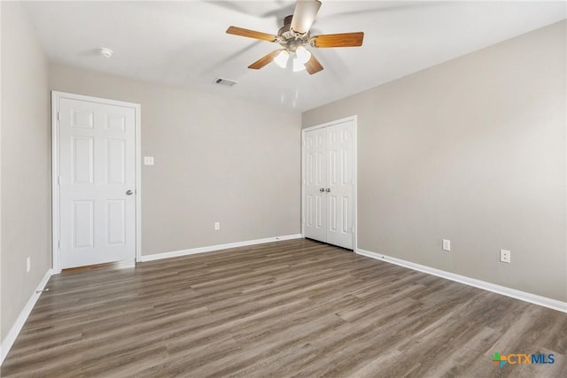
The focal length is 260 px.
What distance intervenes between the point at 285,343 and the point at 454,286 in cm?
209

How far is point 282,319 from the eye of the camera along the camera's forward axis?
2152 mm

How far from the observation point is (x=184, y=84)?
3840mm

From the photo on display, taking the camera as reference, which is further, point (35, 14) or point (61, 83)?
point (61, 83)

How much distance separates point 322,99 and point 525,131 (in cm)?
275

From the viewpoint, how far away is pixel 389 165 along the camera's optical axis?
375 cm

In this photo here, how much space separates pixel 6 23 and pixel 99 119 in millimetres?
1697

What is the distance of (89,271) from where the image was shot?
3285 millimetres

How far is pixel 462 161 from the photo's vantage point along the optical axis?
9.71 feet

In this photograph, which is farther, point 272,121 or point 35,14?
point 272,121

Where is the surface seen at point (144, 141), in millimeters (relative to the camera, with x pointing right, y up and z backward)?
(-1953, 674, -3729)

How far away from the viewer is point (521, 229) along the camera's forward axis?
2547 millimetres

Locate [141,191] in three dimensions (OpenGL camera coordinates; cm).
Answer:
(-199, -4, -371)

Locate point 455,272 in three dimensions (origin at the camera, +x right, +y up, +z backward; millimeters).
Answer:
(1968, -951, -3023)

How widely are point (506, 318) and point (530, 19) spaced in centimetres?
257

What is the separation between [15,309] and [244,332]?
1668mm

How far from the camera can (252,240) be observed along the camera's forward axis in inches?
185

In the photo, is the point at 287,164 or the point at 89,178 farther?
the point at 287,164

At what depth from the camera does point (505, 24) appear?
238 cm

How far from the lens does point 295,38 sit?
229 centimetres

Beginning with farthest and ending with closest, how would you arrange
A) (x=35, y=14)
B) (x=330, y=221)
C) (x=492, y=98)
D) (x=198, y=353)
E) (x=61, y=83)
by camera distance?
(x=330, y=221) → (x=61, y=83) → (x=492, y=98) → (x=35, y=14) → (x=198, y=353)

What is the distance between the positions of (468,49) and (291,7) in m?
2.01

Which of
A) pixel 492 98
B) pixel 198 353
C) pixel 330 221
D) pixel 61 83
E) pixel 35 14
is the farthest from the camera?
pixel 330 221
